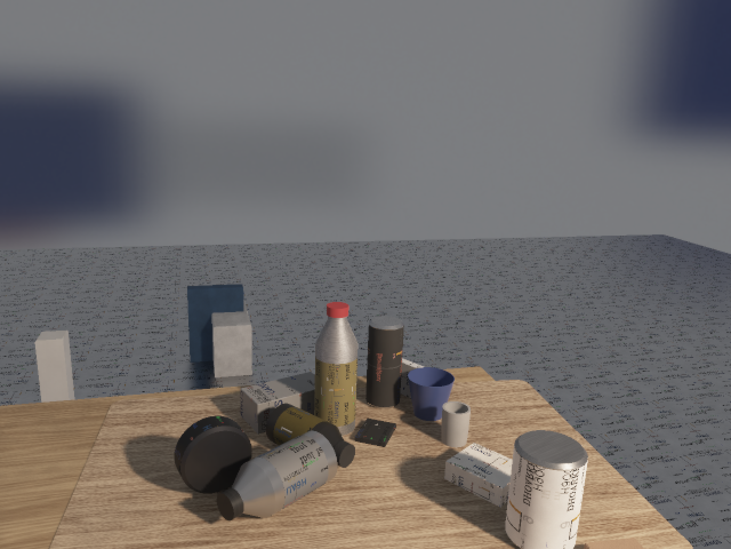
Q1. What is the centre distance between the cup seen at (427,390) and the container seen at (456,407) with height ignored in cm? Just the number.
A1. 8.0

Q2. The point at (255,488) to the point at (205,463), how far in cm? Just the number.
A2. 8.2

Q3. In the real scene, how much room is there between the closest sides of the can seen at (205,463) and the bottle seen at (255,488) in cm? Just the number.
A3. 1.8

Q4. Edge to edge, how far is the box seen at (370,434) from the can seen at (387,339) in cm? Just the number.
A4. 4.4

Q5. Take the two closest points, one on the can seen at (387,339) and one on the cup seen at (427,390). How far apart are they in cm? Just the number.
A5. 1.5

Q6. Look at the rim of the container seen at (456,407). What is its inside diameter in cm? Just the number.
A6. 3.2

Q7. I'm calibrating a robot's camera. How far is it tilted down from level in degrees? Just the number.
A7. 15

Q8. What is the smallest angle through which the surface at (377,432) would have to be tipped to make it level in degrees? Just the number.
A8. 0

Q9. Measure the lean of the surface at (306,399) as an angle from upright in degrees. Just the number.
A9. 0

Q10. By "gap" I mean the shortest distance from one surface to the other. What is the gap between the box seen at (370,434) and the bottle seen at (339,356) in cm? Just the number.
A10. 1.2

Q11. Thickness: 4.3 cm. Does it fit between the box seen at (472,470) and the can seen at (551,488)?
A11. no

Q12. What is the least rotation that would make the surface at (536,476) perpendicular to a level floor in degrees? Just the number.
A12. 0

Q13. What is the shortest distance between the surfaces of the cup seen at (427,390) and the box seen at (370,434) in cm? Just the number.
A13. 4.5

